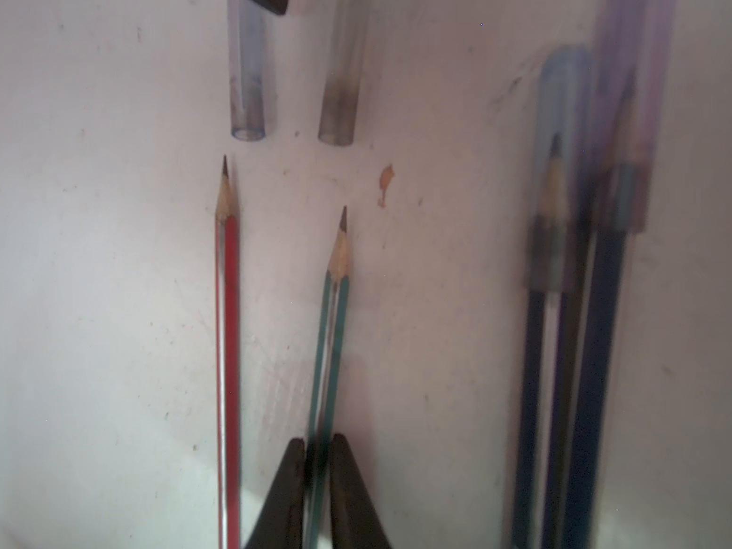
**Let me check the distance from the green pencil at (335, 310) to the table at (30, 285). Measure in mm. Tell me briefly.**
Close to 160 mm.

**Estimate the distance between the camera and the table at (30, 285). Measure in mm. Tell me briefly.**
That's 133 mm.

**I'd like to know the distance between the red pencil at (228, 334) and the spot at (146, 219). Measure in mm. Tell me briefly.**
About 55 mm, straight-line.

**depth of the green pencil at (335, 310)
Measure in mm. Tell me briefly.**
It's about 95 mm away.

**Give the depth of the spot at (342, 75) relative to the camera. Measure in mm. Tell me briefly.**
About 91 mm from the camera.

